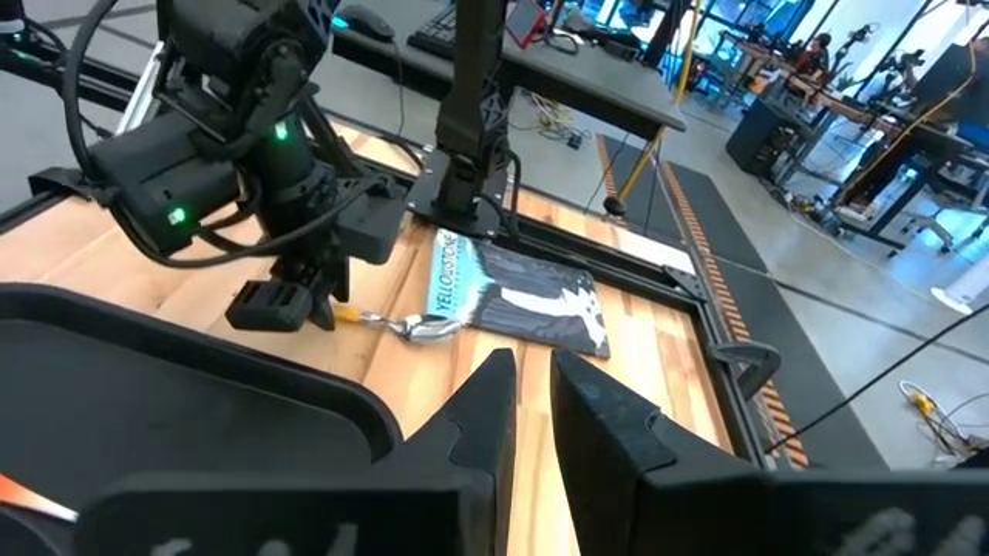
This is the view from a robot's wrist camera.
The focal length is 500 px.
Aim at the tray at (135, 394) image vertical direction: down
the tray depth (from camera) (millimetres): 361
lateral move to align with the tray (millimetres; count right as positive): -270
